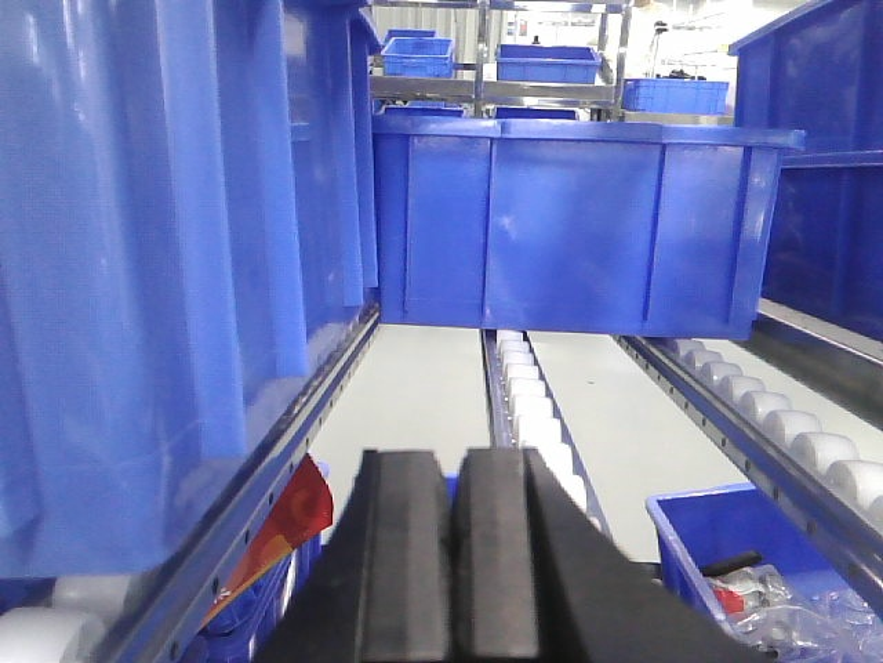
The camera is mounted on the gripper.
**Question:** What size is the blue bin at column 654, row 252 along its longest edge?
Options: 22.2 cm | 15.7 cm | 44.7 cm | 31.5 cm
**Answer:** 31.5 cm

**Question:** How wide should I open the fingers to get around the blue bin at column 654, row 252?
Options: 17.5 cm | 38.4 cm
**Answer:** 17.5 cm

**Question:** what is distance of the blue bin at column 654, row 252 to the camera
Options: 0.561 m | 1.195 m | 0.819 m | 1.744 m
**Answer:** 0.561 m

